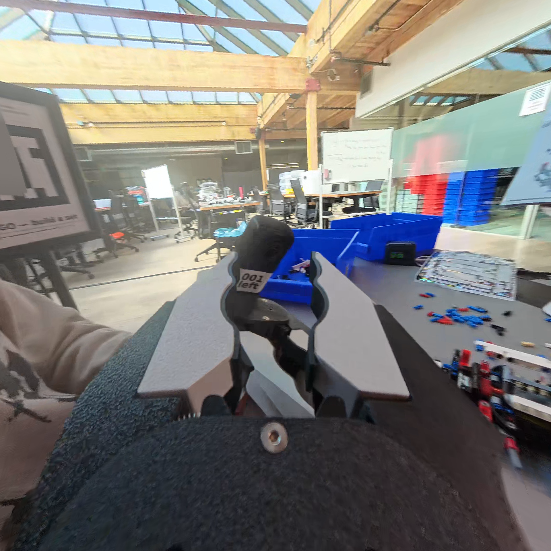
depth reading for the sticker sheet located at (468, 274)	1.6 feet.
distance between pixel (303, 9) and the sticker sheet located at (468, 274)	21.3 feet.
closer one (pixel (43, 280), pixel (155, 191))	Pixel (43, 280).
pixel (533, 86) camera depth	9.4 feet.
